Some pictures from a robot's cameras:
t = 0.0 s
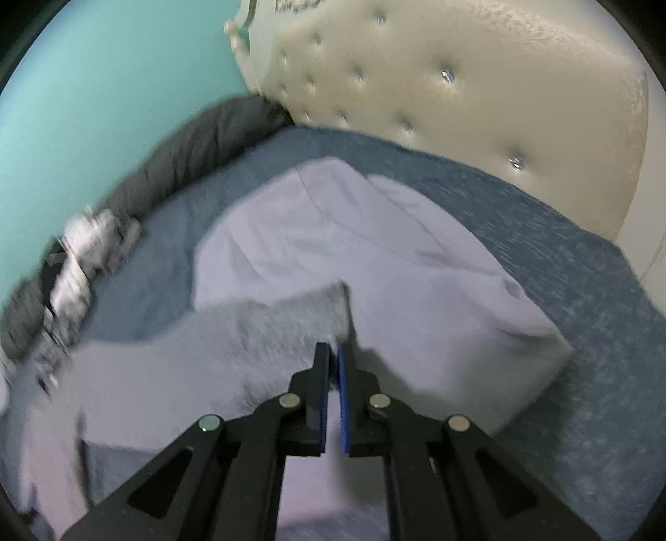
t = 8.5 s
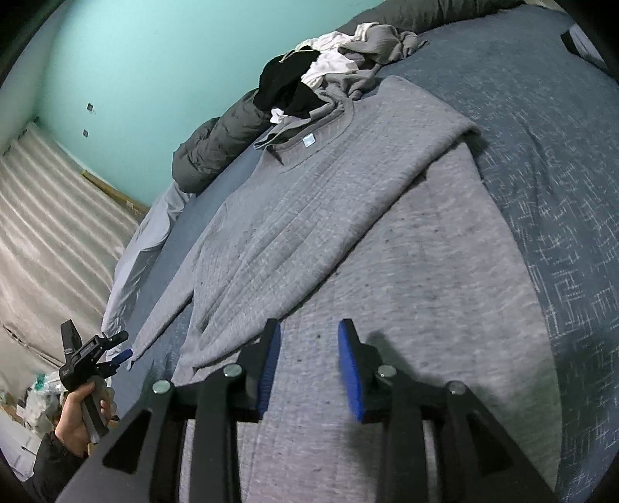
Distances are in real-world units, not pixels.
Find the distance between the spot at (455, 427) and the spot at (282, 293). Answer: about 7.5in
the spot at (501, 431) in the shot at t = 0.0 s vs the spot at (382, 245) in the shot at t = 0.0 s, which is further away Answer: the spot at (382, 245) in the shot at t = 0.0 s
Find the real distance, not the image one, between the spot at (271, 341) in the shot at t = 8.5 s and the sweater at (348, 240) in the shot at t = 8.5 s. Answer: about 4.7in
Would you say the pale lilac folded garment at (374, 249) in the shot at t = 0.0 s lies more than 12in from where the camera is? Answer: no
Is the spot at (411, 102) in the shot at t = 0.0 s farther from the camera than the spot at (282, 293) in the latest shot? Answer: yes
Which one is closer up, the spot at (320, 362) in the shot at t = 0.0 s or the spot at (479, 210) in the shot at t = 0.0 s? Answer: the spot at (320, 362) in the shot at t = 0.0 s
